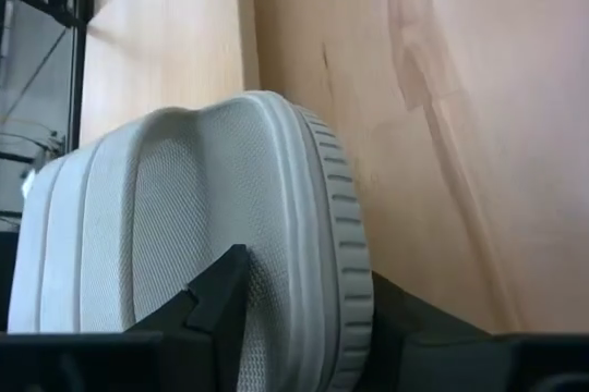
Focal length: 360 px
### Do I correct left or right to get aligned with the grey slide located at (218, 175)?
left

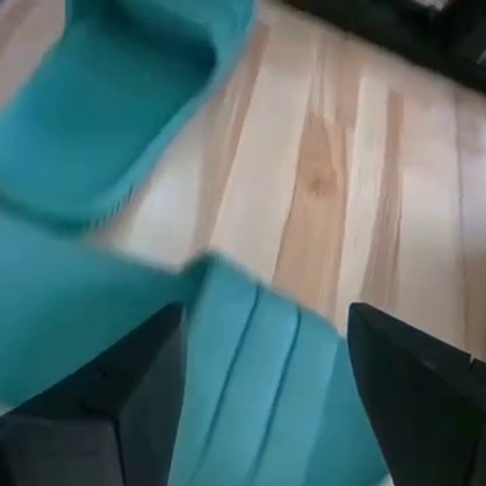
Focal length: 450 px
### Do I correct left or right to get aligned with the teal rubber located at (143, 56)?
left

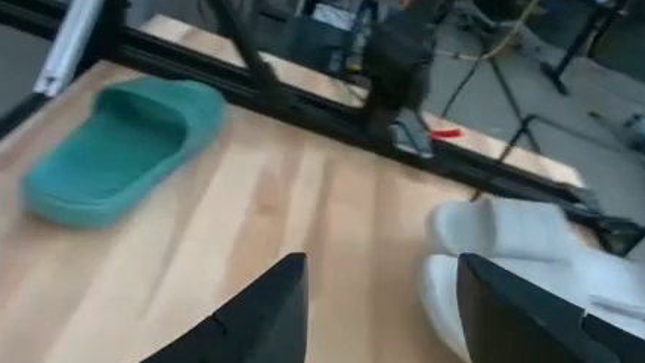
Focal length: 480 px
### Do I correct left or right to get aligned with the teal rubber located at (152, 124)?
left

